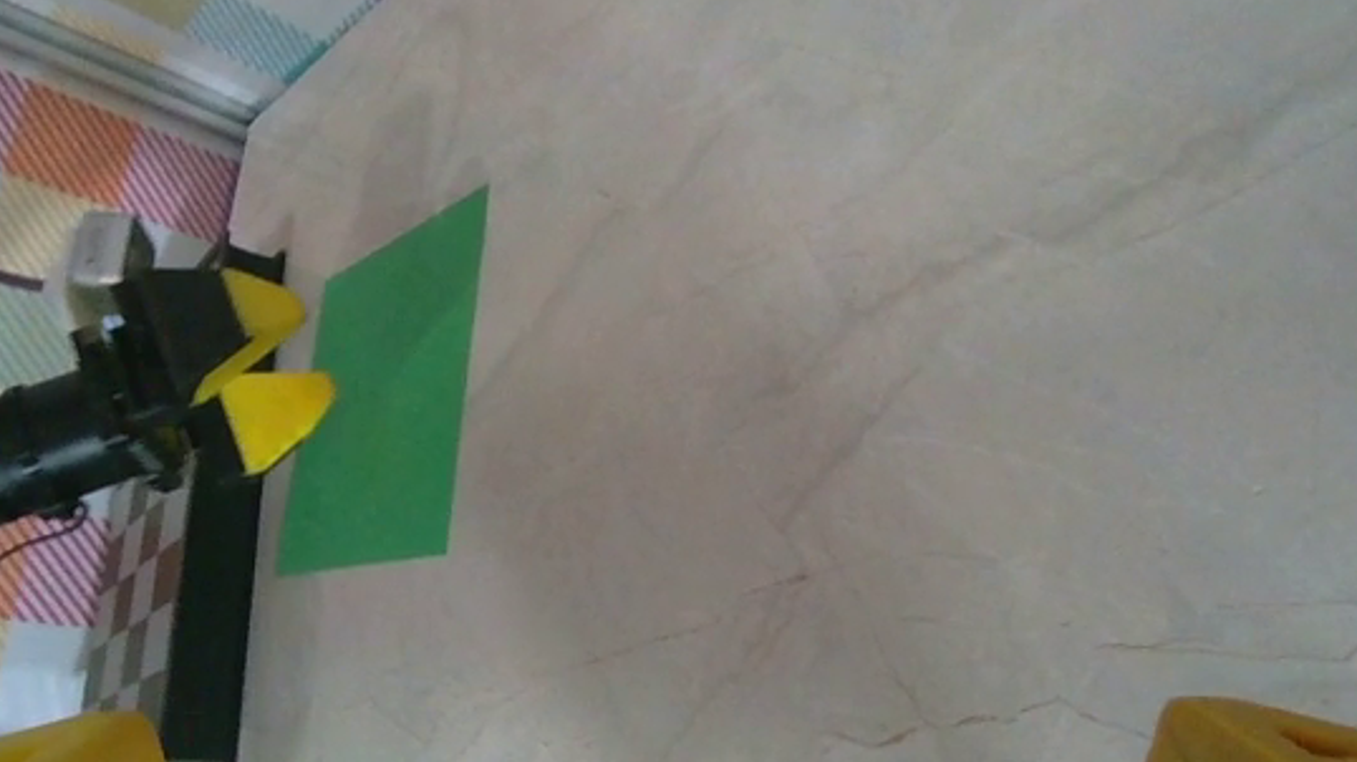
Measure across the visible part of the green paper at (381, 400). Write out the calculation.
True size ~ 18.5 cm
Edge pixels: (362, 563), (402, 237)
Size in the image = sqrt((402 - 362)**2 + (563 - 237)**2) = 328 px
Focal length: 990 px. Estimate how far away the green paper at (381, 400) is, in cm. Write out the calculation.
Distance = focal length * true size / size in the image = 990 * 18.5 / 328 = 55.8 cm
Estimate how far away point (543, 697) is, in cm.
37.1
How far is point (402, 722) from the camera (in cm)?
43.9
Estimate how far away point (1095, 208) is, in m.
0.255
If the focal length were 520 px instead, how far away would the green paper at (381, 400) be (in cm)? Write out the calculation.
Distance = focal length * true size / size in the image = 520 * 18.5 / 328 = 29.3 cm
